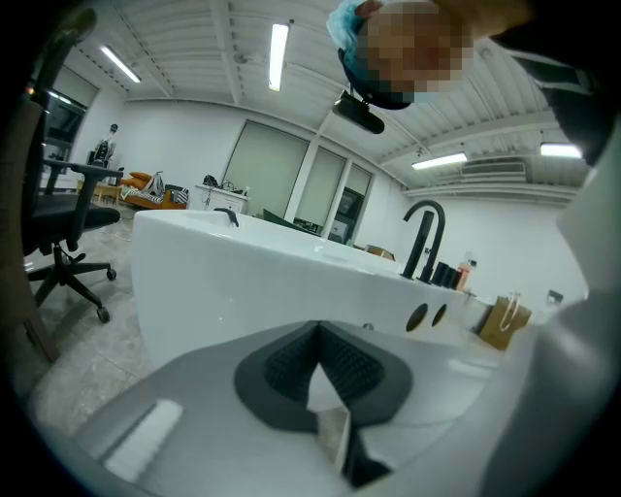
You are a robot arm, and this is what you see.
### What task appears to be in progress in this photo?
A gripper appears to be holding a pale, pointed object beside a white bathtub, although the exact task is unclear.

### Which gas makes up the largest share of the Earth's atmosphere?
Nitrogen

### Which of the bathtub located at x=243, y=282 and the black faucet located at x=425, y=233 is at the greater distance from the camera?
The black faucet.

### Who's farther from the camera here, the point at x=232, y=302 or the point at x=422, y=237?
The point at x=422, y=237.

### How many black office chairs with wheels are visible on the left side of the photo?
There is one black office chair with wheels.

### the depth at the point at x=309, y=158 in m?
2.84 m.

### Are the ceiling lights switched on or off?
Switched on

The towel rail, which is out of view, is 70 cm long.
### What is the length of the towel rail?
70 cm

### Depth to the point at x=202, y=208, please. Give it in m.
2.10 m.

